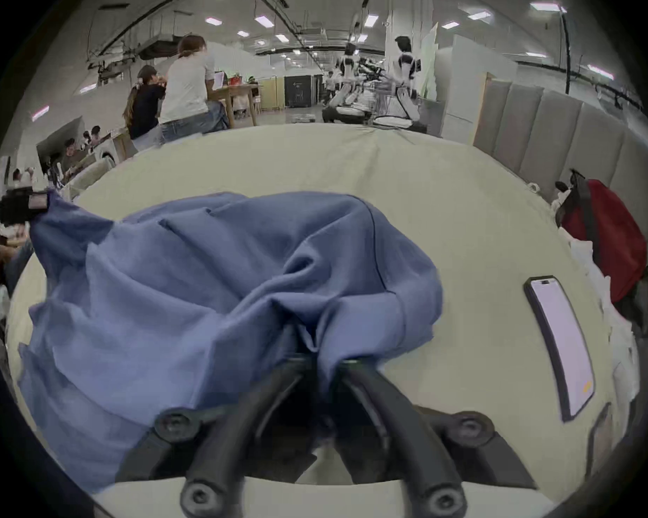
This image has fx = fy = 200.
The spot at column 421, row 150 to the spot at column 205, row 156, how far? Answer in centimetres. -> 56.3
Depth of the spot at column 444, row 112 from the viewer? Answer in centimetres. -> 183.0
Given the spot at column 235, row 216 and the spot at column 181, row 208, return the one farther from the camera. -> spot at column 181, row 208
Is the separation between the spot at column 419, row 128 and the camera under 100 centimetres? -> no
